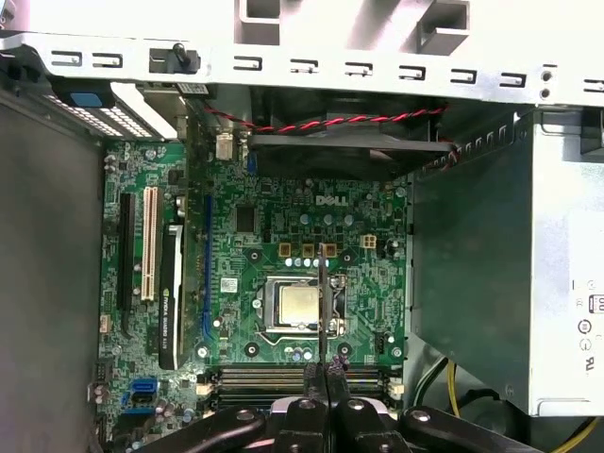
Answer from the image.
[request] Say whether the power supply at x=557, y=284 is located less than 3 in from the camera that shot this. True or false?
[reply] False.
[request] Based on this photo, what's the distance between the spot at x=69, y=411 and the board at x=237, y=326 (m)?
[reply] Around 0.128 m.
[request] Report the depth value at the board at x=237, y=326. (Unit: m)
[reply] Somewhere near 0.300 m.
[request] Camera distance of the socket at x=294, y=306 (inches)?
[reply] Roughly 11.8 in.
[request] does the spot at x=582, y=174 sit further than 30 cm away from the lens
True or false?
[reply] False.
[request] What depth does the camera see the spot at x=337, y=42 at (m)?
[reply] 0.316 m, roughly.
